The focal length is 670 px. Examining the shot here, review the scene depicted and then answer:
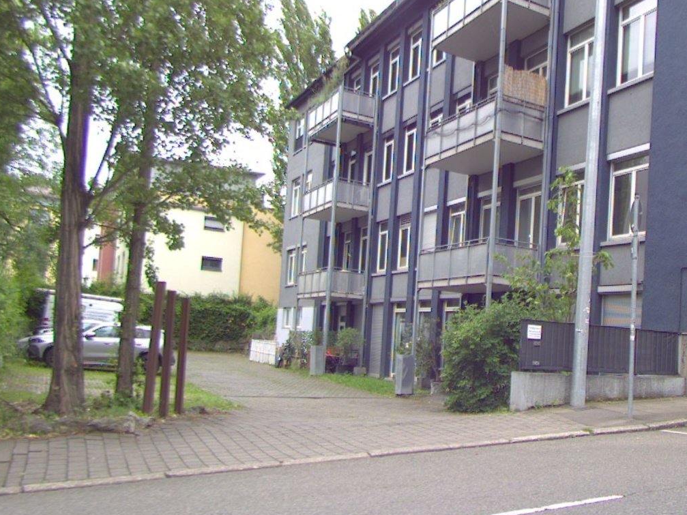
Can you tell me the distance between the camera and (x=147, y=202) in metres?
12.2

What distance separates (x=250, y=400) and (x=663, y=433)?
951 cm

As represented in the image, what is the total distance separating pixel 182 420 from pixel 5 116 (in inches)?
196

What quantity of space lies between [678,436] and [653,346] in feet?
17.2

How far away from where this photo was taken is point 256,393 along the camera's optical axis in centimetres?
1830

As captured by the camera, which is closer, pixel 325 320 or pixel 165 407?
pixel 165 407

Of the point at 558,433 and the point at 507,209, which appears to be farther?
the point at 507,209

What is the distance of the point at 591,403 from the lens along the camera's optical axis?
11684 mm

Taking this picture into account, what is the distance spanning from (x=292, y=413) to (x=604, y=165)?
33.0ft

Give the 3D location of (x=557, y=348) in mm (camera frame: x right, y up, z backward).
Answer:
(4135, -1683, -12495)

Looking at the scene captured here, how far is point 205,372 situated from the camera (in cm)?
2430

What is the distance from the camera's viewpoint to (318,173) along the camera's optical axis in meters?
36.1

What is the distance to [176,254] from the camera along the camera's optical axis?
49257 mm

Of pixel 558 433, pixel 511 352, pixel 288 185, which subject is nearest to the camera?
pixel 558 433

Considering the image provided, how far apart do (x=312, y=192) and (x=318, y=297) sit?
6.01 metres

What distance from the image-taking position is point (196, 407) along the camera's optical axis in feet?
42.0

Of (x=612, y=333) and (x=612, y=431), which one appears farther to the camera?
(x=612, y=333)

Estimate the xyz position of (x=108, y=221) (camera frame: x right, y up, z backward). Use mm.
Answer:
(-4217, 597, -13034)

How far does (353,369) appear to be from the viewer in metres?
28.2

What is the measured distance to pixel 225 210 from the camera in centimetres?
1237

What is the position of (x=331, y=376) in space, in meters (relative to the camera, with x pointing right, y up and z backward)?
(-0.43, -4.36, -25.55)

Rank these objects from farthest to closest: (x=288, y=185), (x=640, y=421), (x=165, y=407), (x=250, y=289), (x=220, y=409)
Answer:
(x=250, y=289), (x=288, y=185), (x=220, y=409), (x=165, y=407), (x=640, y=421)

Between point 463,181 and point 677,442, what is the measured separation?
15.0m
